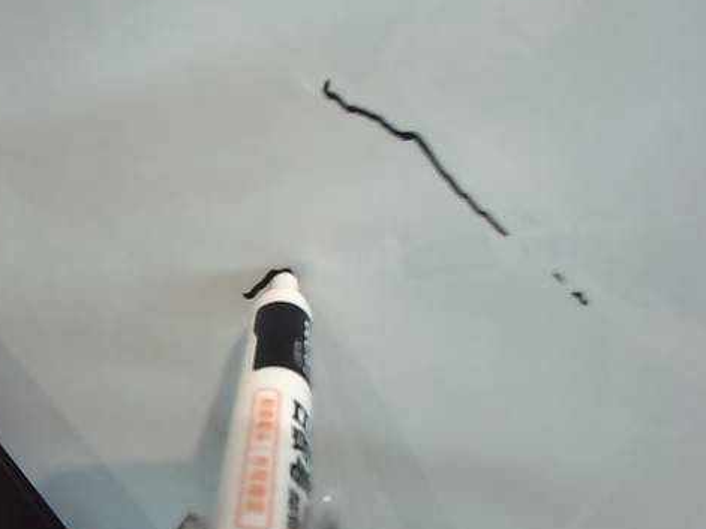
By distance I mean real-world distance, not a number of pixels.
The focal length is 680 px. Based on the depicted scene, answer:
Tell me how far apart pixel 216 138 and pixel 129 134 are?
0.128 ft

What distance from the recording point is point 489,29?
0.458 feet

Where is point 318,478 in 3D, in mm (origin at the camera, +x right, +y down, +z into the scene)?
(-11, 66, 209)

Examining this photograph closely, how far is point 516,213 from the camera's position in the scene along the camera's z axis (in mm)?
148

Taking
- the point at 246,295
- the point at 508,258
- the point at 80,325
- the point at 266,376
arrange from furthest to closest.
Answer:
the point at 80,325, the point at 246,295, the point at 508,258, the point at 266,376

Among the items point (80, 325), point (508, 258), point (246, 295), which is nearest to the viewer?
point (508, 258)

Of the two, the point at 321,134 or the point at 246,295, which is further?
the point at 246,295

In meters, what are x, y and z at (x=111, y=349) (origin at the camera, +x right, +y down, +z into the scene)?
(-0.093, 0.033, 0.258)

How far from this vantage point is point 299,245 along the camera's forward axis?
7.33 inches

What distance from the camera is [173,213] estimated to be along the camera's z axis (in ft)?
0.699

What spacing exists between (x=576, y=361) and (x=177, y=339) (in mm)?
136

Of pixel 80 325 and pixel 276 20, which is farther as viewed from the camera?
pixel 80 325

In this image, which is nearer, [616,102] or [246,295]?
[616,102]

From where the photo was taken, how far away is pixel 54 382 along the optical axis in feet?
0.964

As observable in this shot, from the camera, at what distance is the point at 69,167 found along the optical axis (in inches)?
9.38

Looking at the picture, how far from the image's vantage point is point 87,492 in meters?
0.306

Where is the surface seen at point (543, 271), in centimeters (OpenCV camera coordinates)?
(4.1, 0.2, 14.8)

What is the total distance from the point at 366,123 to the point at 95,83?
105 mm

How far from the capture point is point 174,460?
0.256 metres

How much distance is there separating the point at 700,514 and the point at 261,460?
9.6 cm

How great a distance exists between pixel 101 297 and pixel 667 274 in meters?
0.194

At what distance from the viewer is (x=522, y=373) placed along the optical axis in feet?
0.519

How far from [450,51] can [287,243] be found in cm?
7.0
